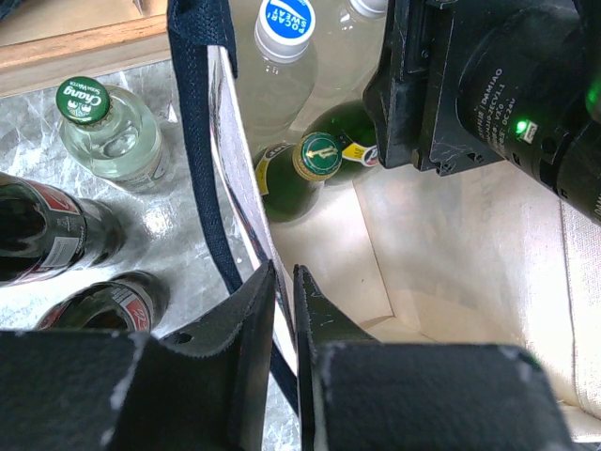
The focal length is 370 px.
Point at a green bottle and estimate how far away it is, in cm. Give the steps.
Position in the image: (347, 121)
Endpoints: (330, 109), (358, 174)
Span in the image = sqrt((358 - 330)^2 + (174 - 109)^2) = 71 px
True span ≈ 6.0 cm
Depth = focal length * true span / span in the image = 370 * 6.0 / 71 = 31.3 cm
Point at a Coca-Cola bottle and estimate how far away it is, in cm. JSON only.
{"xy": [53, 234], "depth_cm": 19.6}
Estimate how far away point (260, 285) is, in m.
0.12
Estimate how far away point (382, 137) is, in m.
0.22
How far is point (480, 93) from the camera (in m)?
0.14
